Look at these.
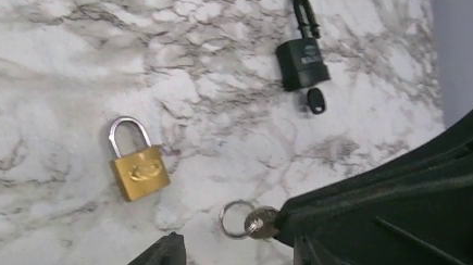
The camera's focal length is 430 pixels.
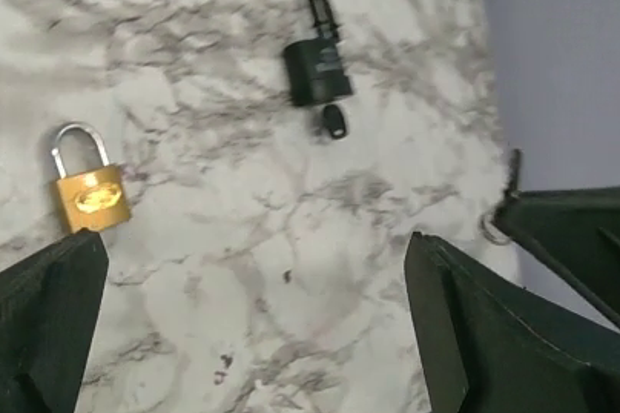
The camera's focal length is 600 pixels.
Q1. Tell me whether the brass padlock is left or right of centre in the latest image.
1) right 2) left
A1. 2) left

